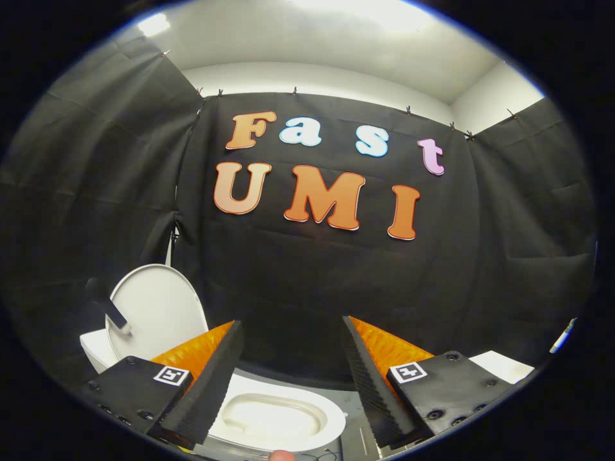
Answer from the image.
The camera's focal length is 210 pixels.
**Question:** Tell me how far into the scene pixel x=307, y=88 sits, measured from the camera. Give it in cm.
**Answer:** Its depth is about 121.6 cm.

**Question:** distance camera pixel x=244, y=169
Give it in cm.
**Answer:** 111.9 cm, roughly.

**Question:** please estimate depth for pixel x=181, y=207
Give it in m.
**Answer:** That's 1.141 m.

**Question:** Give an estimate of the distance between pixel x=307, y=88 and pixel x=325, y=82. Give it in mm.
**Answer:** Roughly 162 mm in a straight line.

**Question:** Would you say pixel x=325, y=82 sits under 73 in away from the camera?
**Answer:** Yes

